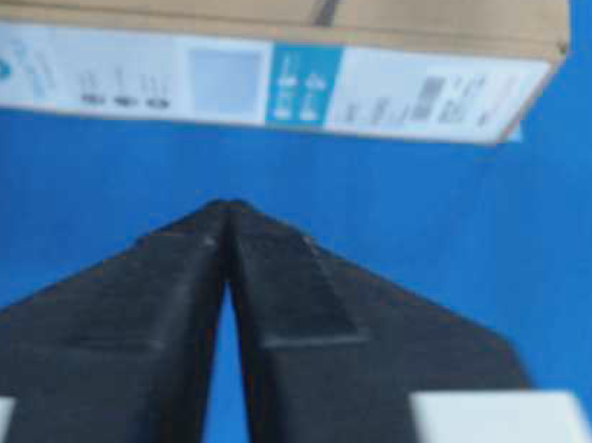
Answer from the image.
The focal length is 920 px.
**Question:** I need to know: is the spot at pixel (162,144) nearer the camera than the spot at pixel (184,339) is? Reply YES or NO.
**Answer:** NO

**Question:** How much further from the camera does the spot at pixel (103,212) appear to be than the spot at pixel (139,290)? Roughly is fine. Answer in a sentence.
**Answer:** Along the depth axis, the spot at pixel (103,212) lies beyond the spot at pixel (139,290) by 0.22 m.

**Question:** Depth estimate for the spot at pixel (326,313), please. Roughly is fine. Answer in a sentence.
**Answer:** In this image, the depth of the spot at pixel (326,313) is roughly 0.10 m.

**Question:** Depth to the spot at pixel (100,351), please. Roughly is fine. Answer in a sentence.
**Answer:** The spot at pixel (100,351) is at a depth of 0.09 m.

